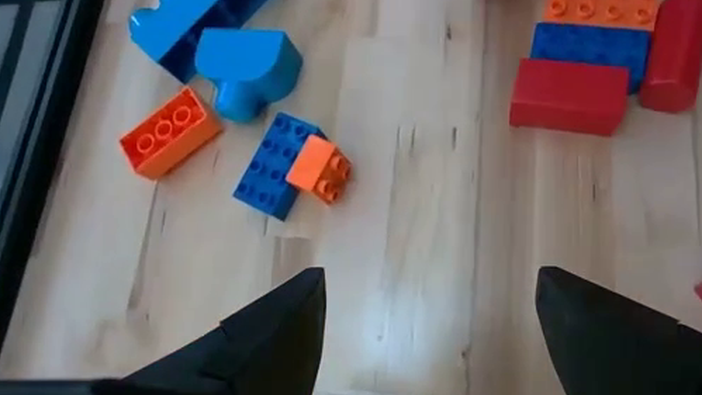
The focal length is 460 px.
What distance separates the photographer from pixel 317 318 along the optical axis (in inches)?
3.82

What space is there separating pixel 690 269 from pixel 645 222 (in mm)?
33

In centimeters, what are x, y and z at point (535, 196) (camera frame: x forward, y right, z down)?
(26.3, 11.0, -0.1)

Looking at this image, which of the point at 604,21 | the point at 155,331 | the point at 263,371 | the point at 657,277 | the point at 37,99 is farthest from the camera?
the point at 37,99

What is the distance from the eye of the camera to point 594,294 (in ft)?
0.275

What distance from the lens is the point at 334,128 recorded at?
31.5 centimetres

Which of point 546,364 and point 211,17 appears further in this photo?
point 211,17

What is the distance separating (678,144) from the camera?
0.248 m

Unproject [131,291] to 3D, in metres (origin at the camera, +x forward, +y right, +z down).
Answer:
(0.323, -0.150, 0.065)

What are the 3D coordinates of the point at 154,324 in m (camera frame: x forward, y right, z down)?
(0.311, -0.130, 0.084)

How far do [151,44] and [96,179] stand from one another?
0.361 feet

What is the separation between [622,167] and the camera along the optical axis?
0.831ft

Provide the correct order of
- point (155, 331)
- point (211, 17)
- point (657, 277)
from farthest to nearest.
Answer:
1. point (211, 17)
2. point (155, 331)
3. point (657, 277)

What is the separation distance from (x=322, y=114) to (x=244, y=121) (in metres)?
0.055

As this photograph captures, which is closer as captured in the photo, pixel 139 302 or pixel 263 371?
pixel 263 371

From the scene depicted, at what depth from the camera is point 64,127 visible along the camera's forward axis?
0.381 m

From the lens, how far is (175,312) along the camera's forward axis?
1.013 ft

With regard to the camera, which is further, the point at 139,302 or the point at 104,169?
the point at 104,169

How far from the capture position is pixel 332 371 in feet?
0.879

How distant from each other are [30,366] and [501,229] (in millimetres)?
332

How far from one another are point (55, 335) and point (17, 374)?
3.7 centimetres

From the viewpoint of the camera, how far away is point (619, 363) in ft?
0.231

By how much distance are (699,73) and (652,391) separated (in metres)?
0.245
